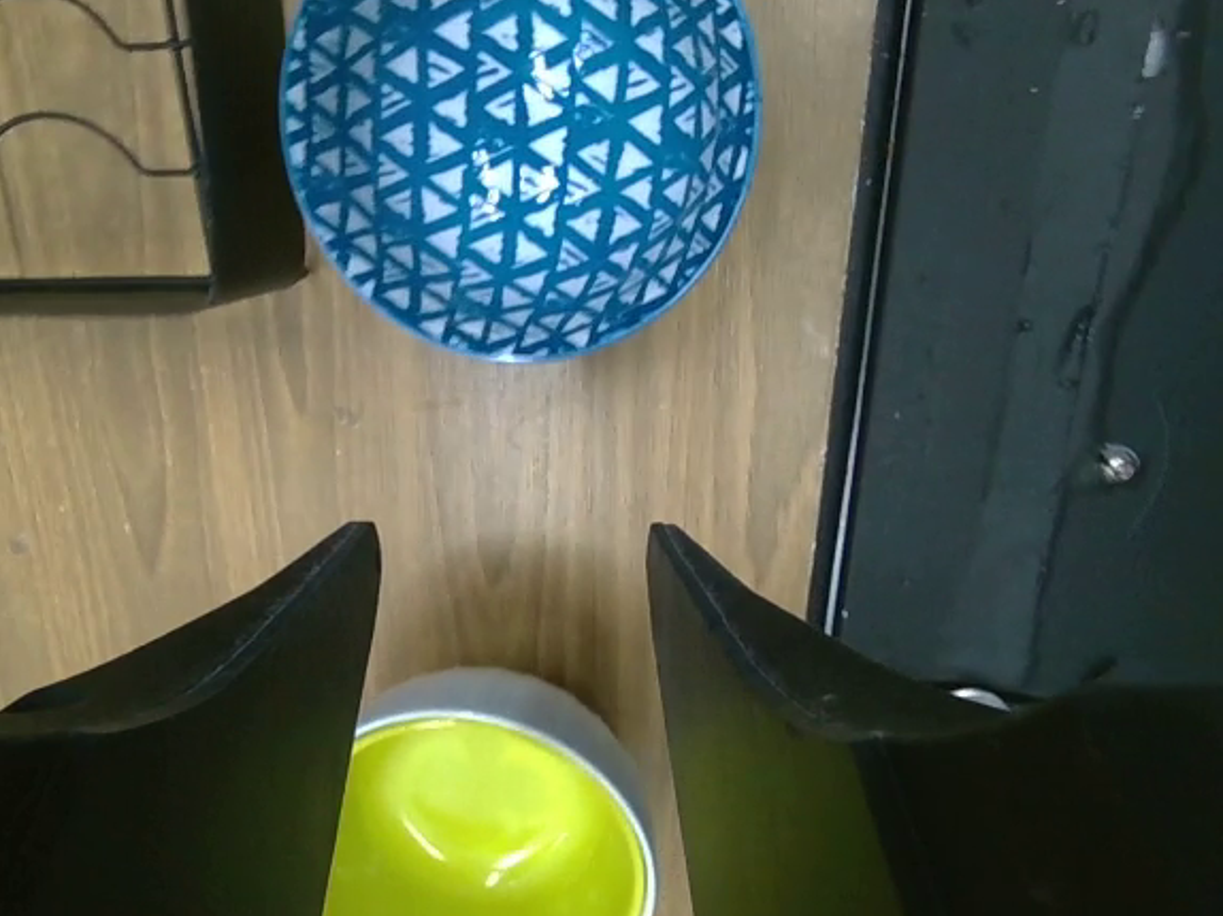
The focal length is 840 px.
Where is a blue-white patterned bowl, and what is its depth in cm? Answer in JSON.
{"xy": [520, 92], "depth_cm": 24.1}
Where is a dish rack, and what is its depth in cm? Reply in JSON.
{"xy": [222, 39], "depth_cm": 20.2}
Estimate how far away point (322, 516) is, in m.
0.305
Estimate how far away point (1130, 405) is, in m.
0.252
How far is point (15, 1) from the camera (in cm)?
26.5
